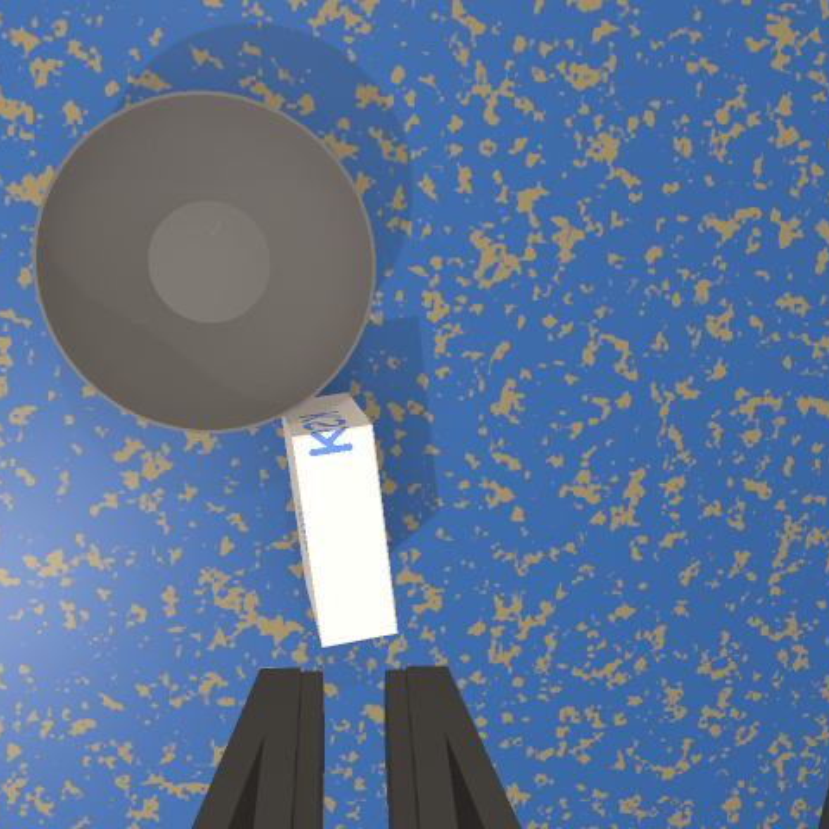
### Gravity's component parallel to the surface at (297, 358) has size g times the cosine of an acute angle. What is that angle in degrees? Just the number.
35

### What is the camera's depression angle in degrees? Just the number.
73

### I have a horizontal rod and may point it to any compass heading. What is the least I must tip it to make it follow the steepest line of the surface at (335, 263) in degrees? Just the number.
54

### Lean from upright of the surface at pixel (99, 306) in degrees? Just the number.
39

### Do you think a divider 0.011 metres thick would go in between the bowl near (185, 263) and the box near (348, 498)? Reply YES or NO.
NO.

